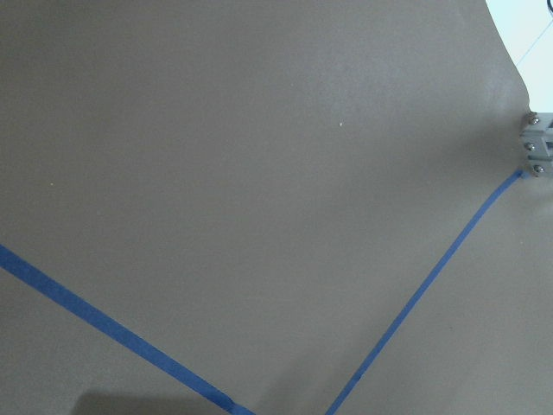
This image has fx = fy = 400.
[request] Which is the closer of the two, the spot at 169,387 or the spot at 103,110?
[reply] the spot at 103,110
[request] Depth comparison between the spot at 182,107 and the spot at 371,235: which is farther?
[reply] the spot at 371,235
[request] Along the viewing direction, how far away is the spot at 467,54?
[reply] 359 mm
